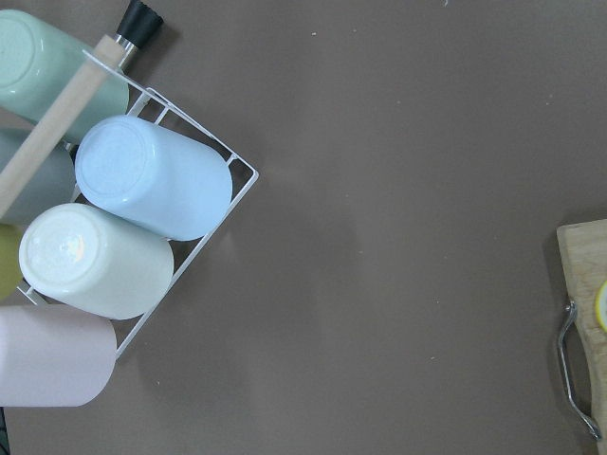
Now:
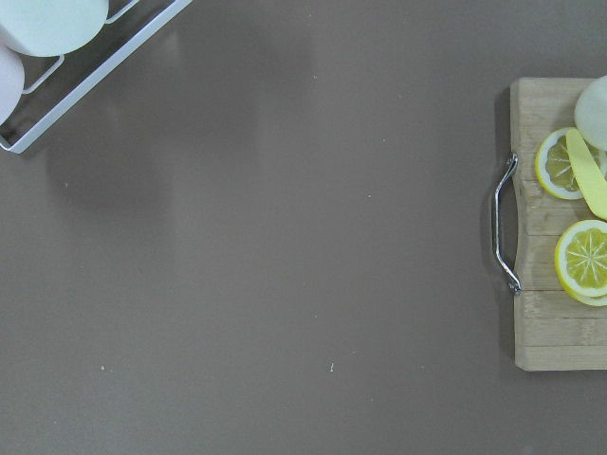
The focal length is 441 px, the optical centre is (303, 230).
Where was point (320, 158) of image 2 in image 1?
[378, 328]
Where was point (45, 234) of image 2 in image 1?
[146, 428]
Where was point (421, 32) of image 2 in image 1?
[456, 192]
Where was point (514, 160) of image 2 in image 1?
[573, 308]
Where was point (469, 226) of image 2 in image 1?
[536, 374]
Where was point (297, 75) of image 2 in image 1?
[344, 253]
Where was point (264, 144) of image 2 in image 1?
[324, 322]
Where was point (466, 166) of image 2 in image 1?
[524, 316]
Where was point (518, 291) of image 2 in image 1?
[599, 438]
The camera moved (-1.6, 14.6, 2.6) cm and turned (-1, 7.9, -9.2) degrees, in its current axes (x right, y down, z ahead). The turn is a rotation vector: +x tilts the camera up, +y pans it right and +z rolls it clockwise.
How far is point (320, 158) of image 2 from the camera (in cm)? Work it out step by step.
In image 1: (378, 328)
Lens distortion: small
Without the rotation = (378, 328) rotated by (1, -7.9, 9.2) degrees = (301, 325)
Shift in y = 325 - 158 = 167 px
Pixels from centre = 325 - 230 = 95 px
Depth = (focal length × move down - pixels from centre × move ahead) / shift = (441 × 14.6 - 95 × 2.6) / 167 = (6438.6 - 247) / 167 = 6191.6 / 167 = 37.1 cm
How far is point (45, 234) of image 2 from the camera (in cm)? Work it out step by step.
In image 1: (146, 428)
Lens distortion: small
Without the rotation = (146, 428) rotated by (1, -7.9, 9.2) degrees = (43, 397)
Shift in y = 397 - 234 = 163 px
Pixels from centre = 397 - 230 = 167 px
Depth = (focal length × move down - pixels from centre × move ahead) / shift = (441 × 14.6 - 167 × 2.6) / 163 = (6438.6 - 434.2) / 163 = 6004.4 / 163 = 36.8 cm
